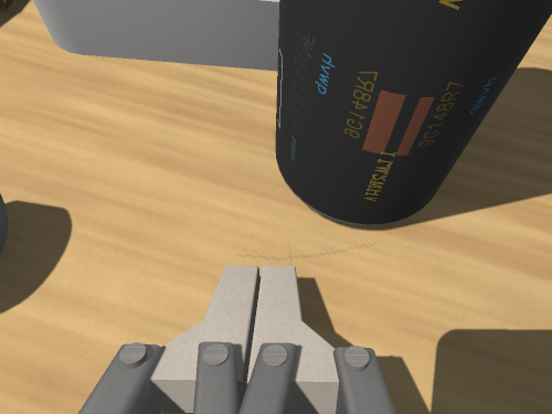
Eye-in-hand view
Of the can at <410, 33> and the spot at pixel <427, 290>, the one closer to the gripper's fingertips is the spot at pixel <427, 290>.
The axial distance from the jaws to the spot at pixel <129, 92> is 2.5 in.
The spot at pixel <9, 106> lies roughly 4.1 in from the fingertips.
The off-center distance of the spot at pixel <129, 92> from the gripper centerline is 1.9 in to the left.
